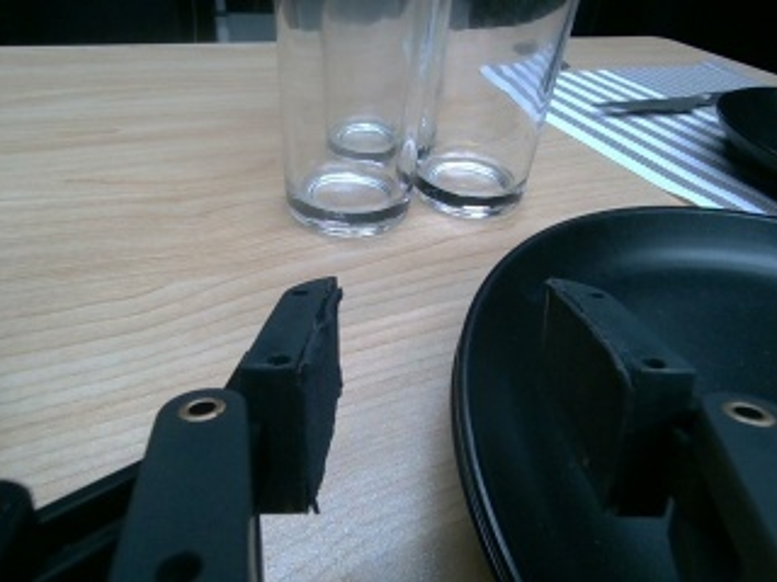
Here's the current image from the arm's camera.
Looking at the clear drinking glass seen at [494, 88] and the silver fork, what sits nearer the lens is the clear drinking glass.
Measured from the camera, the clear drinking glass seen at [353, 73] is nineteen centimetres away.
